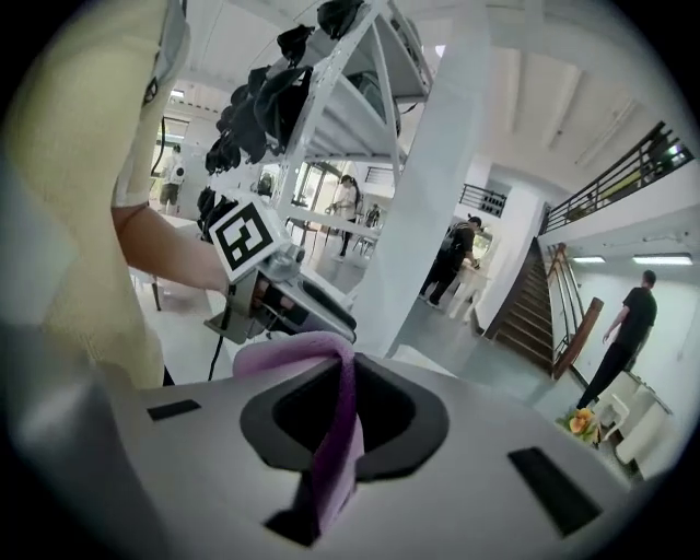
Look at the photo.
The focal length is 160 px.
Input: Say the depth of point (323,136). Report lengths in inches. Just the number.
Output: 28.6
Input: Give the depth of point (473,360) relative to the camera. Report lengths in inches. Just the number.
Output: 57.0
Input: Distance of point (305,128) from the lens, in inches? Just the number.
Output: 11.2
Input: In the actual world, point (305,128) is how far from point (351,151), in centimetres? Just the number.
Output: 72.6
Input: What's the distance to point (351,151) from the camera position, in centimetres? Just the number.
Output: 86.1
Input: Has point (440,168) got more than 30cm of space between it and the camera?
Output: Yes.
